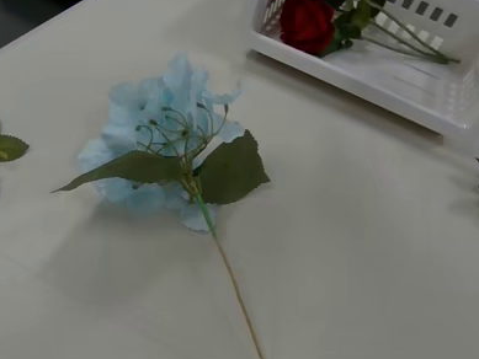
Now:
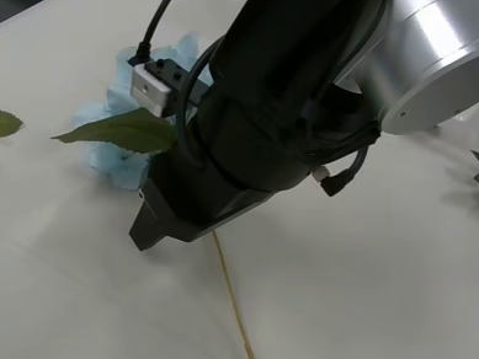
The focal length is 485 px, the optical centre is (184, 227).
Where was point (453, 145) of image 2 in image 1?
[456, 152]
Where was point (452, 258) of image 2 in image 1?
[458, 267]
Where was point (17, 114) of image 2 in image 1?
[24, 138]
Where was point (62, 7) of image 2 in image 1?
[64, 29]
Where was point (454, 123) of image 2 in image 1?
[457, 131]
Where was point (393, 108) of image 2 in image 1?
moved
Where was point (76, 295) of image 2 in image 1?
[86, 317]
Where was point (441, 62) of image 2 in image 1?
moved
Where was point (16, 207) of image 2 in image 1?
[24, 231]
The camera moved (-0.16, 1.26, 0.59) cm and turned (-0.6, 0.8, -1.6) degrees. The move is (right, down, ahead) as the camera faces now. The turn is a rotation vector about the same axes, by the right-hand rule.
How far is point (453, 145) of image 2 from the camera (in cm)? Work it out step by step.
In image 1: (456, 152)
Lens distortion: small
Without the rotation = (456, 152) rotated by (0.6, -0.8, 1.6) degrees = (450, 155)
Shift in y = 155 - 145 = 10 px
Pixels from centre = 155 - 227 = -72 px
Depth = (focal length * move down - pixels from centre * move ahead) / shift = (485 * 1.26 - (-72) * 0.59) / 10 = (611.1 - (-42.48)) / 10 = 653.58 / 10 = 65.4 cm
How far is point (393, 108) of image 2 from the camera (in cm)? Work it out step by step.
In image 1: it moved, so can't triangulate
Depth ≈ 20.8 cm
